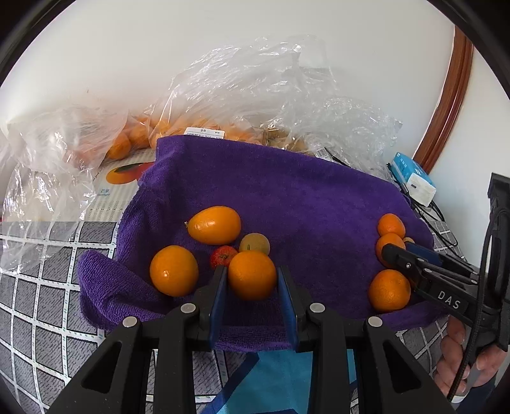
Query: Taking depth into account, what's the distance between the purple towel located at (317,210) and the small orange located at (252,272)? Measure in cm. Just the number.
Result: 14
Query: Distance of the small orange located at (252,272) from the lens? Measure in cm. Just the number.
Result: 11
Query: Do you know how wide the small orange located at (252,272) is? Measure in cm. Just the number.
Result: 3
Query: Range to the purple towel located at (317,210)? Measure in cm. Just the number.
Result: 22
